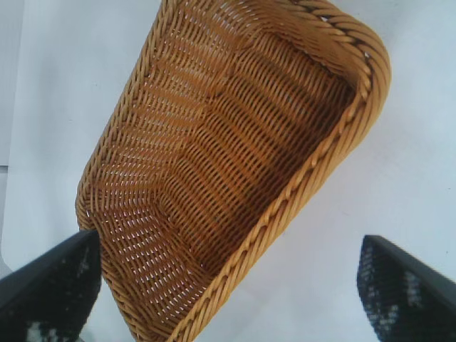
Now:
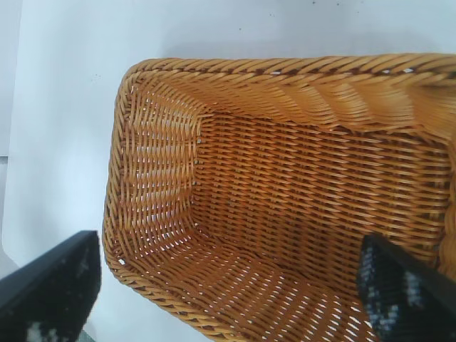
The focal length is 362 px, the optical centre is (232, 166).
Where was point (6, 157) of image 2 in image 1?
[6, 167]
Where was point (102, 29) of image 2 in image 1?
[102, 41]
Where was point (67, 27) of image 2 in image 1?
[67, 39]
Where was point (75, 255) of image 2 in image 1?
on the gripper
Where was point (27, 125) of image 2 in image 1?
[27, 135]
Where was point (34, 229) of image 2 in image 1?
[33, 240]
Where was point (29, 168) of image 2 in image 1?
[29, 178]
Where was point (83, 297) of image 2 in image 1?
on the gripper
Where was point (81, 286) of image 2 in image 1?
on the gripper
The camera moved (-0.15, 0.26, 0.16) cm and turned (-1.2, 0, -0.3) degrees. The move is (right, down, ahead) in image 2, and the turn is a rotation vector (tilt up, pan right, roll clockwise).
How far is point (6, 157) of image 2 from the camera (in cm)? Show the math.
Match in image 1: (6, 167)
Lens distortion: small
Corrected for the turn = (6, 167) rotated by (1.2, 0, 0.3) degrees = (6, 158)
Parallax in y = 158 - 157 = 1 px, too small to triangulate
Depth by eye: about 63.5 cm
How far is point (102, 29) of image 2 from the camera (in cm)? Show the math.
Match in image 1: (102, 41)
Lens distortion: small
Corrected for the turn = (102, 41) rotated by (1.2, 0, 0.3) degrees = (102, 32)
Parallax in y = 32 - 29 = 3 px, too small to triangulate
Depth by eye: about 46.2 cm
